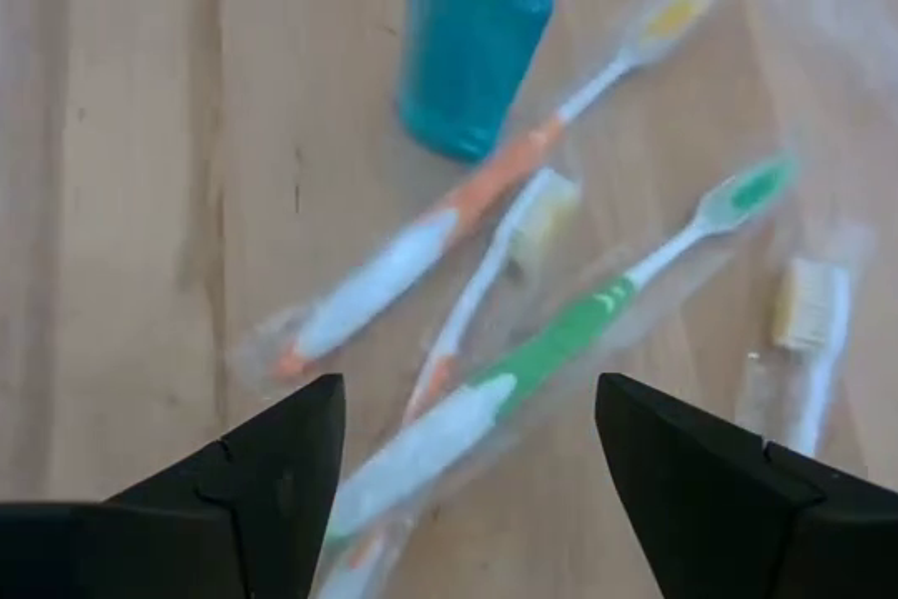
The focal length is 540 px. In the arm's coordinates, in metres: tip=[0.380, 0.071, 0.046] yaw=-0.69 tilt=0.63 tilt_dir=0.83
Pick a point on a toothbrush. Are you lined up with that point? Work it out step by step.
Toothbrush: pixel (439, 438)
Where the gripper would land if it went straight down: (454, 405)
Gap right in the image ≈ -0.004 m
Gap up in the image ≈ -0.008 m
Image right, in the arm's axes = (cos(yaw), sin(yaw)) = (cos(-0.69), sin(-0.69)) = (0.771, -0.637)
Image up, in the arm's axes = (-sin(yaw), cos(yaw)) = (0.637, 0.771)
Move = gap right × image right + gap up × image up = -0.004 × (0.771, -0.637) + (-0.008) × (0.637, 0.771) = (-0.008, -0.004) m
Goal = tip + move = (0.380, 0.071) + (-0.008, -0.004) = (0.372, 0.067) m
Length of the move = √((-0.008)² + (-0.004)²) = 0.009 m
Lined up (within 0.02 m)? 0.009 < 0.02, so yes
